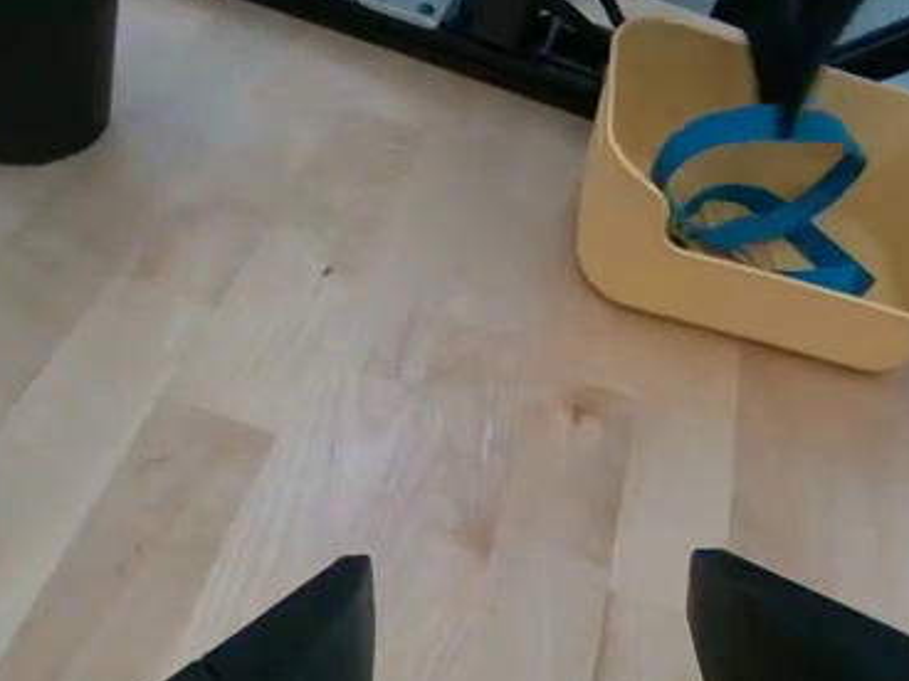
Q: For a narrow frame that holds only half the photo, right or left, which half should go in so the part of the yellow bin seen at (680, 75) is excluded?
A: left
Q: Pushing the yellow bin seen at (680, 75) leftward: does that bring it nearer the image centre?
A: yes
